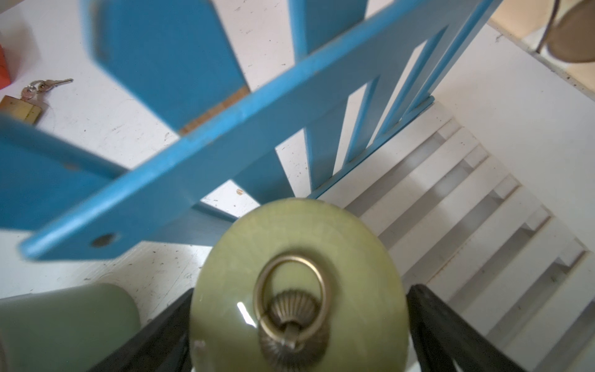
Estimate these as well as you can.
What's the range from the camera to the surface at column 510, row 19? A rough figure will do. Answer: 24 cm.
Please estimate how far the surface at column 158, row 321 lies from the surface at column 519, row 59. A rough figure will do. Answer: 37 cm.
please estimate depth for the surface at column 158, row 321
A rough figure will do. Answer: 7 cm.
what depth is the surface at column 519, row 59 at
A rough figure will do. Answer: 23 cm.
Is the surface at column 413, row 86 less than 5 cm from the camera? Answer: No.
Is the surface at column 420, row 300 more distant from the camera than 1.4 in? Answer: Yes.
